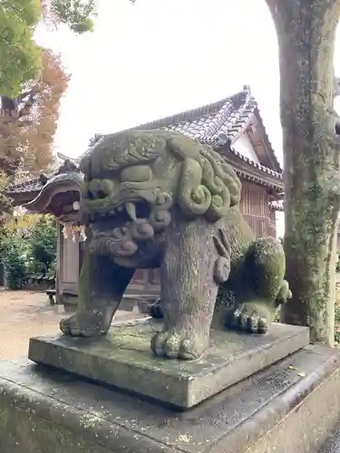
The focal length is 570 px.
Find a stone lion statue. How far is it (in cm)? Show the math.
Location: (175, 239)
Opposite edges: (97, 141), (249, 332)
Size in pixels = √((249 - 97)² + (332 - 141)²) = 244 px
Real size ≈ 83.7 cm
Depth = focal length · real size / size in pixels = 570 · 83.7 / 244 = 195.5 cm
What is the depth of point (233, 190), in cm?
210.1
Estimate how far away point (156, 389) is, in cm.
171.1
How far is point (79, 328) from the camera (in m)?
2.096
